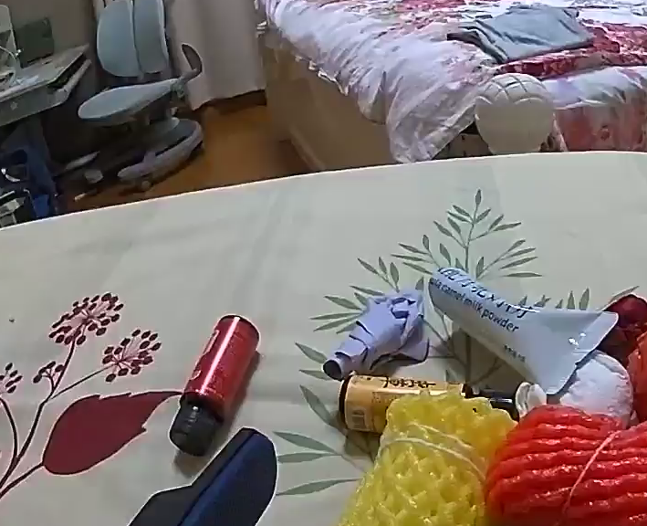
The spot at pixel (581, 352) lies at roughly 19.7 centimetres from the camera.
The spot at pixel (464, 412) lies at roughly 17.3 centimetres from the camera.
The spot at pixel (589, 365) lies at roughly 19.0 centimetres from the camera.
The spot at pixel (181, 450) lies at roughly 24.5 centimetres from the camera.
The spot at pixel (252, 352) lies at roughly 27.9 centimetres from the camera.
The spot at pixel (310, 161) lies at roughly 198.4 centimetres from the camera.
